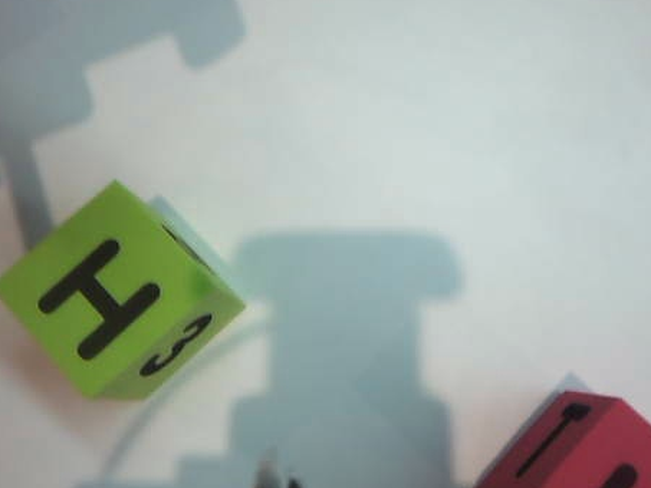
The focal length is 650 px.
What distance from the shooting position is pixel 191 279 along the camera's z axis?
0.202m

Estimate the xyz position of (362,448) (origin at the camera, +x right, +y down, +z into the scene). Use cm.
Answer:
(1.4, 7.4, 23.6)

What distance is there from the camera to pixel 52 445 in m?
0.244

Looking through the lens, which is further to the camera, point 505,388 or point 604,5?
point 604,5

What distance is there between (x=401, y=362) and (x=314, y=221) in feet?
0.210

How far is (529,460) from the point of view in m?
0.207

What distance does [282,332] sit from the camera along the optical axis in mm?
248

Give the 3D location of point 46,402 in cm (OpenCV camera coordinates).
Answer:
(-10.4, 5.9, 24.7)

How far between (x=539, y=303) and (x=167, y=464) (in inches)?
5.88

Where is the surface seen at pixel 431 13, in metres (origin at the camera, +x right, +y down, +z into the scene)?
(0.045, -0.098, 0.277)

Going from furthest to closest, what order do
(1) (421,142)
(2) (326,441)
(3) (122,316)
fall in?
(1) (421,142)
(2) (326,441)
(3) (122,316)

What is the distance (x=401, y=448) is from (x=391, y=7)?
0.590 feet

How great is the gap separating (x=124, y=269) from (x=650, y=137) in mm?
205

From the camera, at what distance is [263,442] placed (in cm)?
23.9

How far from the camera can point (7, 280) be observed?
207 millimetres

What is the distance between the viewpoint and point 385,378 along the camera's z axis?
242 millimetres

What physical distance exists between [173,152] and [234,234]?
0.144ft

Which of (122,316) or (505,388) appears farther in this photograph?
(505,388)

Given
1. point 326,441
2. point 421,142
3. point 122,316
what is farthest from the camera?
point 421,142

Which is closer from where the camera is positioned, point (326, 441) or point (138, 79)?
point (326, 441)

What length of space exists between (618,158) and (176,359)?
18.6 centimetres

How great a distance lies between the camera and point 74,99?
27.7cm

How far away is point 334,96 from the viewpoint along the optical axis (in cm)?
27.0
